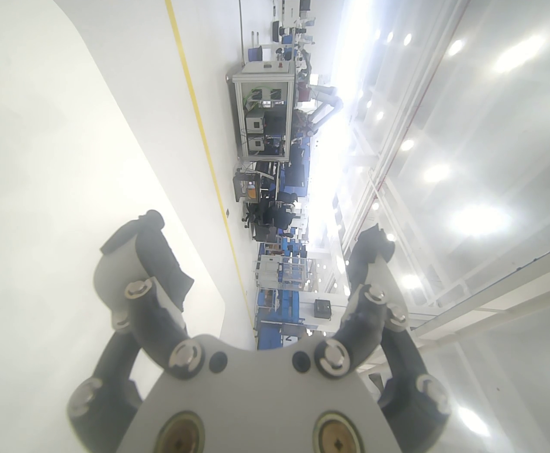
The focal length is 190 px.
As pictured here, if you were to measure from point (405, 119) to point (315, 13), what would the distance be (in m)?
3.041

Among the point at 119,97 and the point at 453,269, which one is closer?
the point at 119,97

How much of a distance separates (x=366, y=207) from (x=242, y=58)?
16.365 ft

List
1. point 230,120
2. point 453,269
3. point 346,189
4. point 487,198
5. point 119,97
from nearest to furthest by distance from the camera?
point 119,97, point 230,120, point 487,198, point 453,269, point 346,189

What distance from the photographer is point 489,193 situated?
3.190 meters

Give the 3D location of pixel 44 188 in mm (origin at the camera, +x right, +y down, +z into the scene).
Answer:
(-248, -41, 193)

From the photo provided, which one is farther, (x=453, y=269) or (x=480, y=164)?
(x=453, y=269)

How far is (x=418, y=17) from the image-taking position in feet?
13.836

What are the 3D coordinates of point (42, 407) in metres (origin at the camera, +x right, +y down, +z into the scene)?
(-0.263, 0.205, 0.206)

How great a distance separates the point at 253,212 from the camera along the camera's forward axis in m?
4.261

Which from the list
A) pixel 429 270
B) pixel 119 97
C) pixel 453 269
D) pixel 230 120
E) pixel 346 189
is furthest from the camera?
pixel 346 189

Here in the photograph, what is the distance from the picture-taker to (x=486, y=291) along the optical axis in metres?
3.124

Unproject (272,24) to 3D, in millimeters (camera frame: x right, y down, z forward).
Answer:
(-86, -5215, 4922)

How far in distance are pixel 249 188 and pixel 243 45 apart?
2.319m

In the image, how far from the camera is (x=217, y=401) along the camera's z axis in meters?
0.052

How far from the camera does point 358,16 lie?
436.5 centimetres

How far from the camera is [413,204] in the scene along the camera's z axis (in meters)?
4.679

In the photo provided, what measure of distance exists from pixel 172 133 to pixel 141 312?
1.760 metres

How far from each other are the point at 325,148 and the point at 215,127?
3991 mm

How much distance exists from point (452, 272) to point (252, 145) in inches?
171.14

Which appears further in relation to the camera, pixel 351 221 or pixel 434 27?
pixel 351 221

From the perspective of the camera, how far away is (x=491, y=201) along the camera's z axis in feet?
10.365

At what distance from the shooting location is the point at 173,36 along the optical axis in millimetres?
1394
